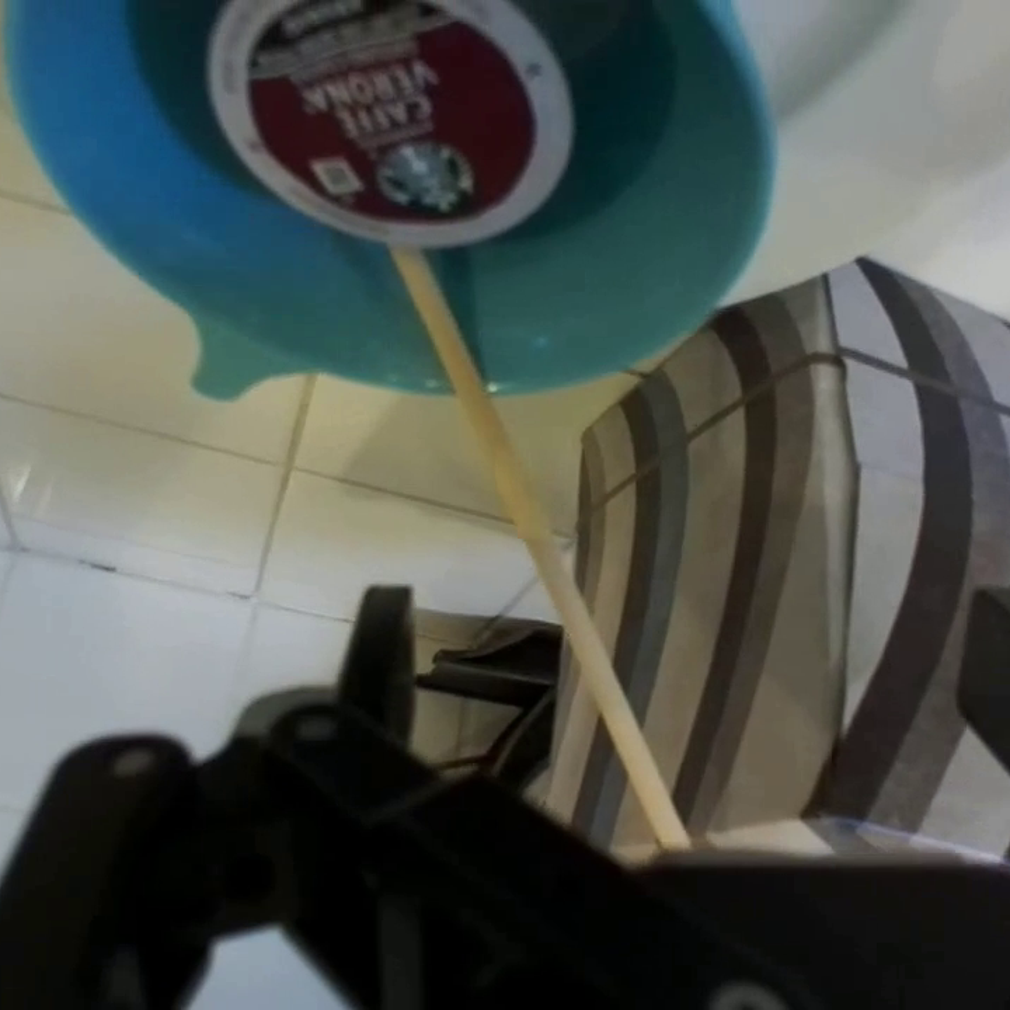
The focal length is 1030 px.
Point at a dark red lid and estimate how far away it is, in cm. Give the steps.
Location: (397, 128)
Opposite edges: (216, 124), (573, 124)
Apparent size = 573 - 216 = 357 px
Real size: about 5.0 cm
Distance = focal length * real size / apparent size = 1030 * 5.0 / 357 = 14.4 cm
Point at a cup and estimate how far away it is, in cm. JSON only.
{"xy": [615, 300], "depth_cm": 16.2}
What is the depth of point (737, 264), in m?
0.139
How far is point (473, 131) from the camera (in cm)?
13.9
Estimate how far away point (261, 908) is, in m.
0.116
